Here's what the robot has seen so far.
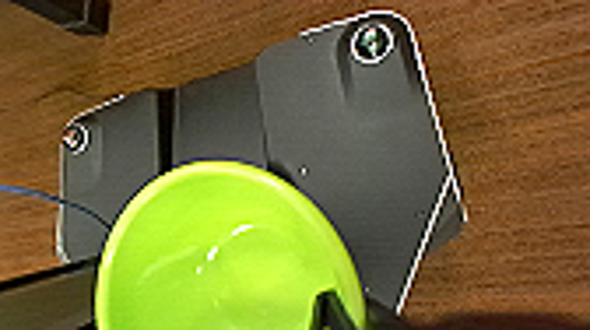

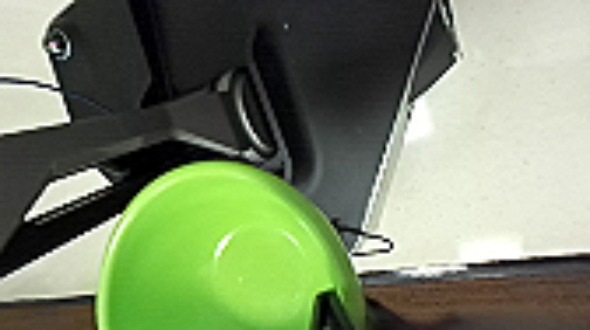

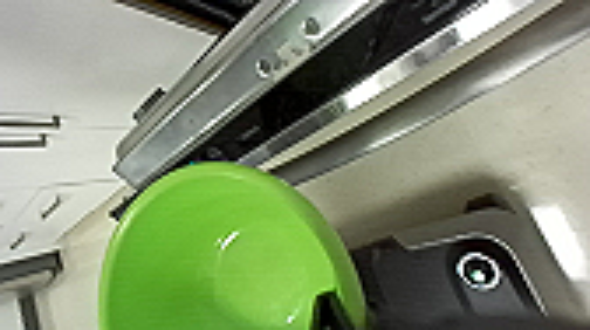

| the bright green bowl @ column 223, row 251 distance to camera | 18.6 cm |
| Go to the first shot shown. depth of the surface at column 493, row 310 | 54.3 cm |
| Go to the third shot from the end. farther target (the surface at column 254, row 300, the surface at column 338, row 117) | the surface at column 338, row 117 |
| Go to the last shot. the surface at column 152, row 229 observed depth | 16.8 cm |
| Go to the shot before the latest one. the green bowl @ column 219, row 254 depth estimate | 18.3 cm |
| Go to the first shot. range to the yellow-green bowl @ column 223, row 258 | 17.0 cm |
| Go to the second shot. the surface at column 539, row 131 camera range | 62.2 cm |
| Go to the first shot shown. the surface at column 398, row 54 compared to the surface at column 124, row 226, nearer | the surface at column 124, row 226 |
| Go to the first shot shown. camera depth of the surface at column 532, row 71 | 56.0 cm |
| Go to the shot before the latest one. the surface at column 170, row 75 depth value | 53.9 cm |
